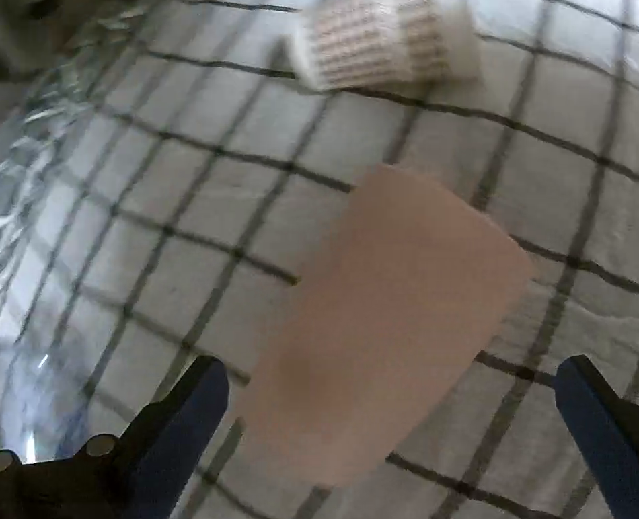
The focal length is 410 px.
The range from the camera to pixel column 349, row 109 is 0.222m.
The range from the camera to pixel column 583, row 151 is 0.173m.
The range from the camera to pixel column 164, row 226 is 0.242m.
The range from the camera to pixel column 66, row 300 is 0.259m.
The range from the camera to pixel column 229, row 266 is 0.219m.
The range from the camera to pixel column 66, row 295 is 0.260m.
